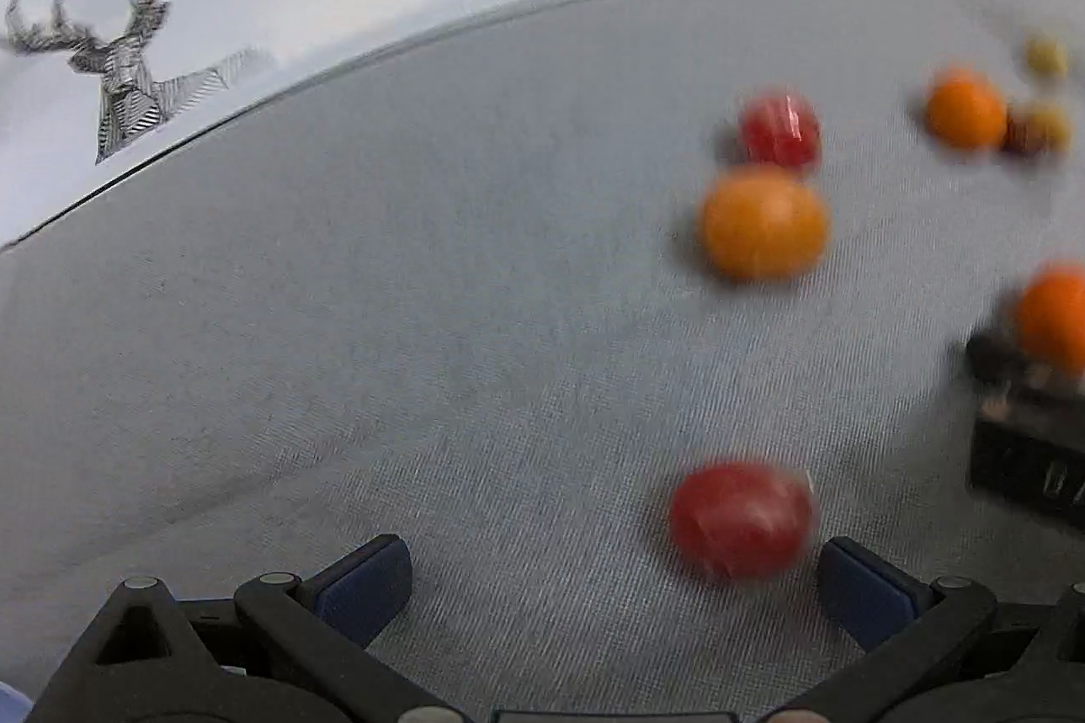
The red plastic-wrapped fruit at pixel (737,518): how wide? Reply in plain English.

Width-wise, the red plastic-wrapped fruit at pixel (737,518) comes in at 3.2 cm.

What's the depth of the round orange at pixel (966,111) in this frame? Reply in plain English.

From the viewpoint of this photo, the round orange at pixel (966,111) is 21.4 cm away.

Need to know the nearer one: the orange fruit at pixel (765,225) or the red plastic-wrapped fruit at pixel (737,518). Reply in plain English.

Of the orange fruit at pixel (765,225) and the red plastic-wrapped fruit at pixel (737,518), the one in front from the camera's view is the red plastic-wrapped fruit.

